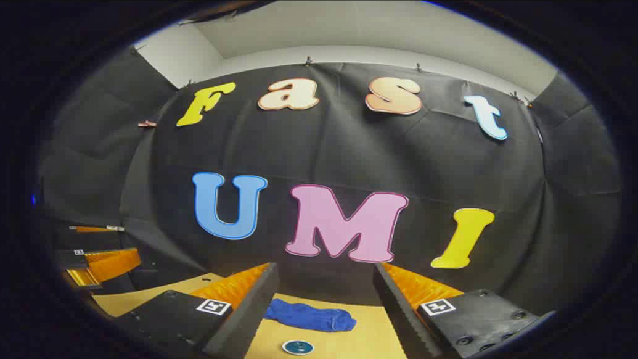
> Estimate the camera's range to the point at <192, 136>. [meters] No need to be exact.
About 0.64 meters
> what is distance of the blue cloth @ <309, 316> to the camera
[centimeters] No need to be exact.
About 51 centimeters
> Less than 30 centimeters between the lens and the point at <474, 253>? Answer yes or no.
No
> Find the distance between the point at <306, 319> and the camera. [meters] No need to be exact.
About 0.49 meters
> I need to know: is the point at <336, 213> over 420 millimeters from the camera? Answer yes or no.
Yes
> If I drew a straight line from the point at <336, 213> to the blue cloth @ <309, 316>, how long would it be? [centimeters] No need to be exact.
About 47 centimeters
